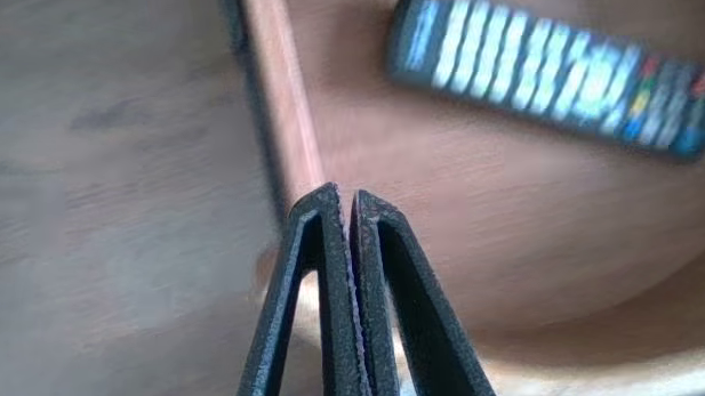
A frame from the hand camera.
- closest to lens, the remote @ (553,72) or the spot at (104,260): The remote @ (553,72).
- closest to lens, the spot at (87,99) or the spot at (538,42): The spot at (538,42).
- closest to lens, the spot at (30,362) or the spot at (600,279): The spot at (600,279).
- the spot at (105,289) distance from viewpoint: 35.0 inches.
- the spot at (30,18) camera range: 34.0 inches.
- the spot at (600,279) ↔ the remote @ (553,72) distance: 4.7 inches.
